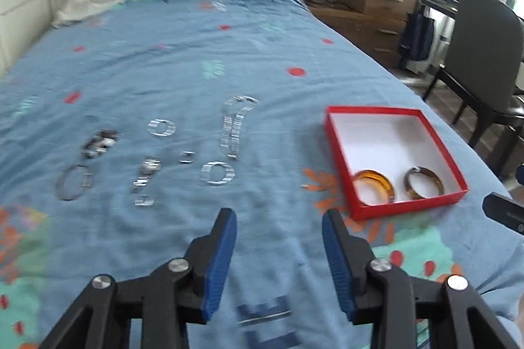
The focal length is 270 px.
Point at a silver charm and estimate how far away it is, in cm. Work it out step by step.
Pixel: (207, 167)
Endpoints: (200, 173), (235, 173)
Apparent span = 235 − 200 = 35 px
Actual span ≈ 4.9 cm
Distance from the camera = focal length × actual span ÷ apparent span = 270 × 4.9 ÷ 35 = 37.8 cm
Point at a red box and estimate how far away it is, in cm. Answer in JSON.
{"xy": [383, 140], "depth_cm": 46.0}
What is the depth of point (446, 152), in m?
0.400
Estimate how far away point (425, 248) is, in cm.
29.9
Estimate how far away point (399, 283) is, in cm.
6.5
